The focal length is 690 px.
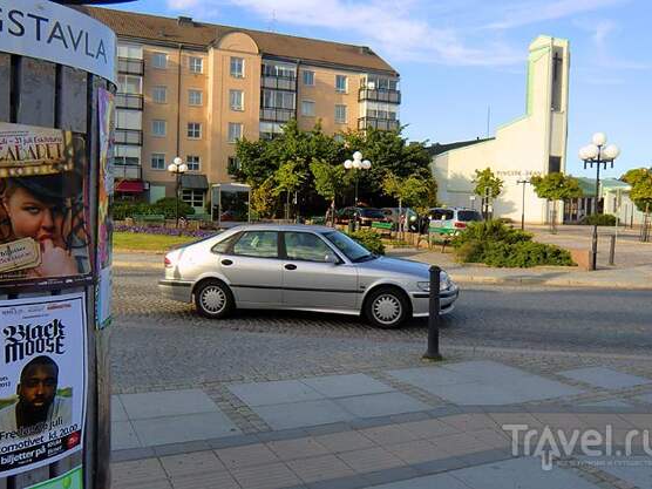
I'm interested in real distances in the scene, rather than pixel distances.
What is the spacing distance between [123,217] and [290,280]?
119 feet

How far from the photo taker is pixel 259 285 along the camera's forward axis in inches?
421

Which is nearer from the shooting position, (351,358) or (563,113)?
(351,358)

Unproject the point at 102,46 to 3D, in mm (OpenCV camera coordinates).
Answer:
(-875, -776, 2705)

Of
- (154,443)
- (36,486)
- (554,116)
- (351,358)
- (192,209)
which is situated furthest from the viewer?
(554,116)

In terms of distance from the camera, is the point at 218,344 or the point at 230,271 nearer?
the point at 218,344

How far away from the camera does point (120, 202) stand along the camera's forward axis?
52.5m

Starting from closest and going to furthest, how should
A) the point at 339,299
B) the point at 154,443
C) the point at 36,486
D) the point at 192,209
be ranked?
the point at 36,486 → the point at 154,443 → the point at 339,299 → the point at 192,209

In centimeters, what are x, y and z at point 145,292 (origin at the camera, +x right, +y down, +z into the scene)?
(-363, 97, 1393)

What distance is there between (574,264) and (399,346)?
1503cm

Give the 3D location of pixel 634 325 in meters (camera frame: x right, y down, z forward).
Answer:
(5.22, 1.37, 11.71)

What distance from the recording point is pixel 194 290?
35.8 feet

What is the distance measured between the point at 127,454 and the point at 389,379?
121 inches

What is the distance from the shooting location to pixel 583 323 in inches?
463

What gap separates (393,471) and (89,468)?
2222mm

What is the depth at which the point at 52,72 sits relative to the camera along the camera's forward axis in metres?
2.45

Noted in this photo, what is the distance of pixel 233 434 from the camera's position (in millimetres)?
5165

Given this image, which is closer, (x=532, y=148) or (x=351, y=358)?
(x=351, y=358)

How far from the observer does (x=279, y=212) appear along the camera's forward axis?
56.7 m

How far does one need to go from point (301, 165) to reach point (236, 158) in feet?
26.8

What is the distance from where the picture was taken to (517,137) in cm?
7035

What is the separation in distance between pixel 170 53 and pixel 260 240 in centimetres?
5381

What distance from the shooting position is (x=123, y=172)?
58.2 m
